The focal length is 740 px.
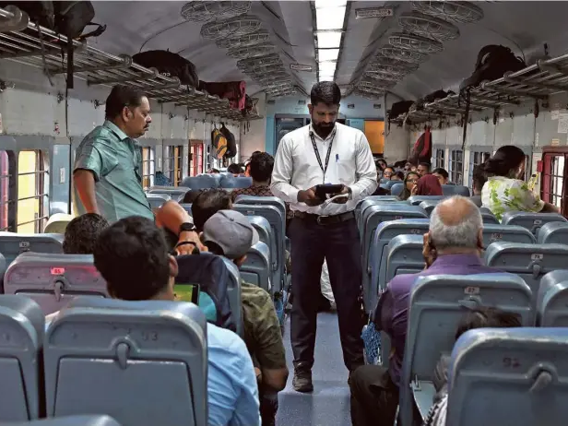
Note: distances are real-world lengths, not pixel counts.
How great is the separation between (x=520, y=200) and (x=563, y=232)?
1.51 meters

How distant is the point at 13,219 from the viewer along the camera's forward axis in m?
8.01

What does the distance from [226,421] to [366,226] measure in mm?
4688

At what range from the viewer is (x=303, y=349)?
5.03 metres

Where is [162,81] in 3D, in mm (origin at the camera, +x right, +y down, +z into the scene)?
(-1877, -2034, 11502)

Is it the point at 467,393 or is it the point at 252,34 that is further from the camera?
the point at 252,34

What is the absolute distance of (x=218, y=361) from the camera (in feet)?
8.03

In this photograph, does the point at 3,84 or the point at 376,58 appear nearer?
the point at 3,84

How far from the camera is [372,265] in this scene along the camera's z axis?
624 cm

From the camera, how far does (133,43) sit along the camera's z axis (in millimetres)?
11644

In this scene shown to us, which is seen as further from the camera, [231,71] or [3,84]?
[231,71]

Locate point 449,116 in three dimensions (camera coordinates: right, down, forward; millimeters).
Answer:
(4495, -2617, 20166)

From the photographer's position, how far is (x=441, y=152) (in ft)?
72.5

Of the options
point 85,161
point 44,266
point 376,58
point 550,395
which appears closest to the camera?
point 550,395

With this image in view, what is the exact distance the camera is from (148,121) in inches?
184

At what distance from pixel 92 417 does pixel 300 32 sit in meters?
12.4

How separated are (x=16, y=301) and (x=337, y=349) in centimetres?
433

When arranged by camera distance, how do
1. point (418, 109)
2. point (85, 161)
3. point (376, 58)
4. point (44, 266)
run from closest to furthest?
point (44, 266) → point (85, 161) → point (376, 58) → point (418, 109)

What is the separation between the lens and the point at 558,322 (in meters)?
3.07

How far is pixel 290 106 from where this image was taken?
28250 mm

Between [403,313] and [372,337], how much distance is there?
1324 millimetres

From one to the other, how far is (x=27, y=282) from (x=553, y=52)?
8.98 meters

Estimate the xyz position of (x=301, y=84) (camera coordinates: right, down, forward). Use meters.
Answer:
(0.59, -4.19, 24.19)
